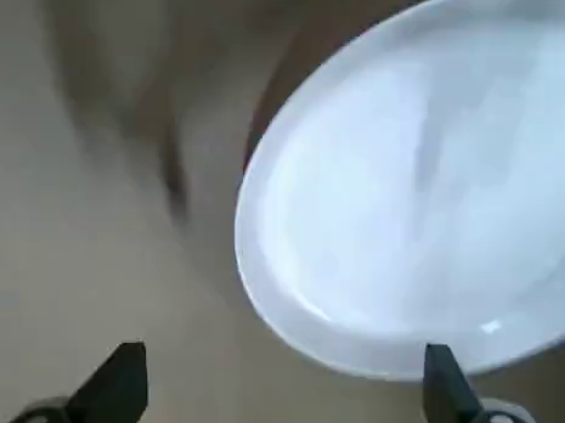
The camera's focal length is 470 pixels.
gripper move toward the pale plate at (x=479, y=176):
right by 76 millimetres / up by 54 millimetres / forward by 48 millimetres
